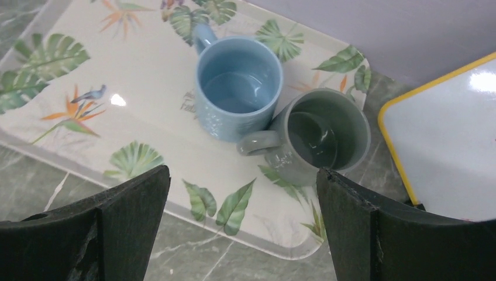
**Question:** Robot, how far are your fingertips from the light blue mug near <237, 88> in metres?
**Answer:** The separation between the fingertips and the light blue mug near <237, 88> measures 0.211 meters.

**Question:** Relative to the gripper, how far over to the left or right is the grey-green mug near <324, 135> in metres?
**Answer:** The left/right displacement of the grey-green mug near <324, 135> relative to the tool tip is 0.101 meters right.

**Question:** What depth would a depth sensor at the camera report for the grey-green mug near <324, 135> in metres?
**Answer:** From the lens, the grey-green mug near <324, 135> is about 0.339 meters away.

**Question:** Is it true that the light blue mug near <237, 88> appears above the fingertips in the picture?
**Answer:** Yes.

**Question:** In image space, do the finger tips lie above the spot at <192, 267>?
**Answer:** Yes.

